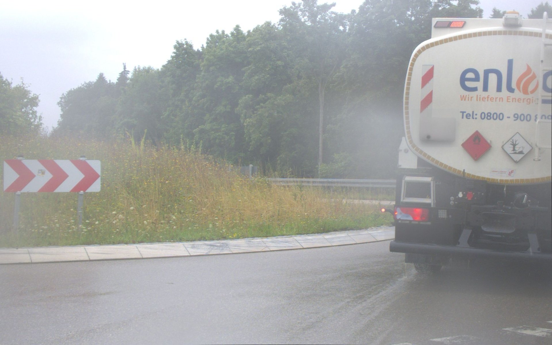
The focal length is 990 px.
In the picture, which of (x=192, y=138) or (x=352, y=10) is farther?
(x=192, y=138)

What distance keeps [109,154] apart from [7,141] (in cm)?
159

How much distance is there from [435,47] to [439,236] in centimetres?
210

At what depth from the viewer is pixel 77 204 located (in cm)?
1564

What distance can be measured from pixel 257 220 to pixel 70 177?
3904 millimetres

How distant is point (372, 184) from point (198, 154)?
17.2 feet

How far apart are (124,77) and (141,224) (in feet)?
7.58

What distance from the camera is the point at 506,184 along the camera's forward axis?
35.1 feet

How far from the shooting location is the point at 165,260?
15.6 metres

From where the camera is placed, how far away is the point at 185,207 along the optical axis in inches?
619

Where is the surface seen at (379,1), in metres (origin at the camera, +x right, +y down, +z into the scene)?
(1.18, -1.86, 11.04)

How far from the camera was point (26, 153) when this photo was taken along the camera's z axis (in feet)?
50.4

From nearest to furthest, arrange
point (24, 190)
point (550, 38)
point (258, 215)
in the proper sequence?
point (550, 38)
point (24, 190)
point (258, 215)

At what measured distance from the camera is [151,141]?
15.7 m

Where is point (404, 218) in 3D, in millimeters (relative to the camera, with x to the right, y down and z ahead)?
(1453, 541, 10936)

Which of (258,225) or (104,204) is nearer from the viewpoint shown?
(104,204)

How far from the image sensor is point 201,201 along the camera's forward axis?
51.3 feet

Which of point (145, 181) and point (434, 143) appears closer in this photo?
point (434, 143)

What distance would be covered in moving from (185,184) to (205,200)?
403 mm

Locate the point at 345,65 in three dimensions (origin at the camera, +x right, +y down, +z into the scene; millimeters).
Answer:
(804, -1163, 11117)

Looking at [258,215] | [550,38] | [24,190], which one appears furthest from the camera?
[258,215]

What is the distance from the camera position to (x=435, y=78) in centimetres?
1106

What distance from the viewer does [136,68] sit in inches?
611
